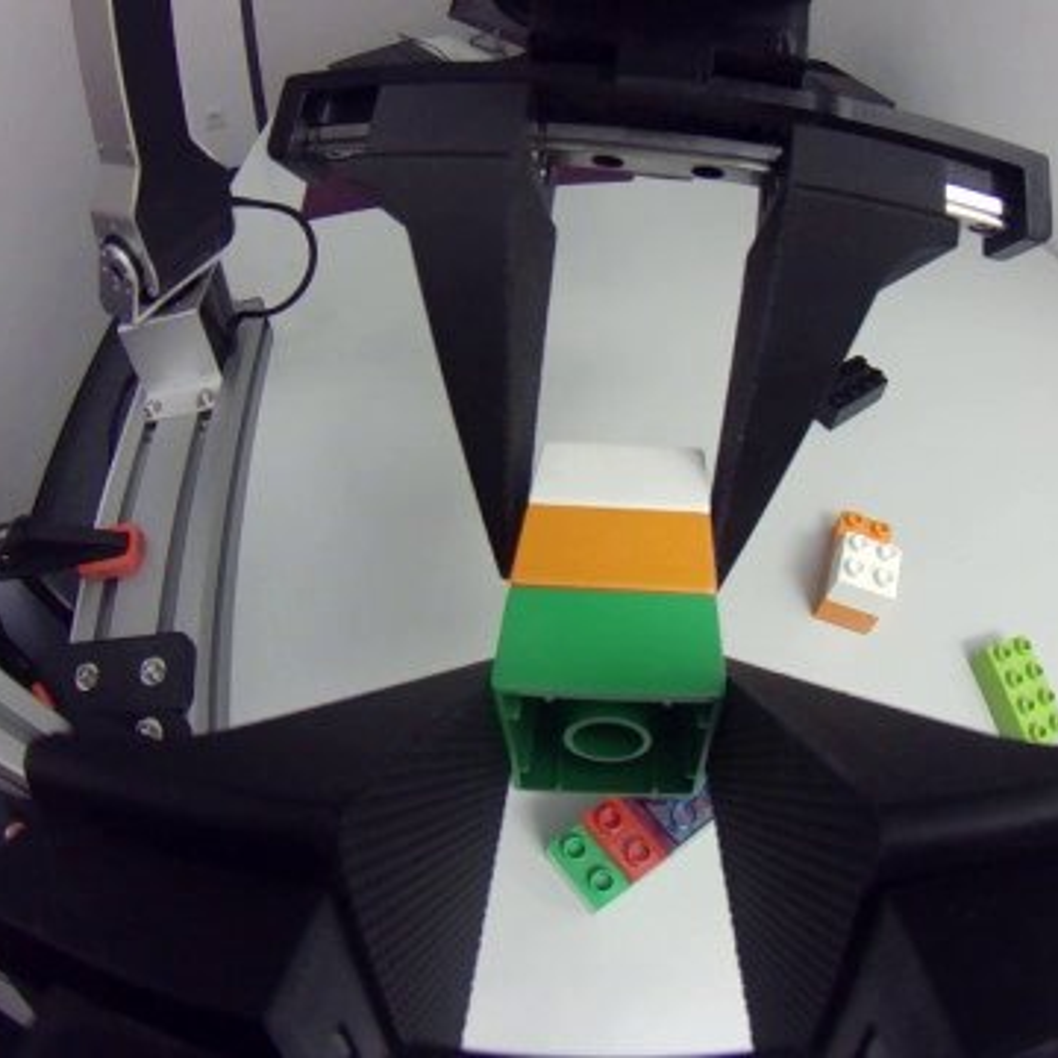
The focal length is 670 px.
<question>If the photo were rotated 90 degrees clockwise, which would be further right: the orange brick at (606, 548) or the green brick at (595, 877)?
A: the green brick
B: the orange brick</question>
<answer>B</answer>
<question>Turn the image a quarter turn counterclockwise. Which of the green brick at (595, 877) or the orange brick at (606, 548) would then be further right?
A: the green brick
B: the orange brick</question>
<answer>A</answer>
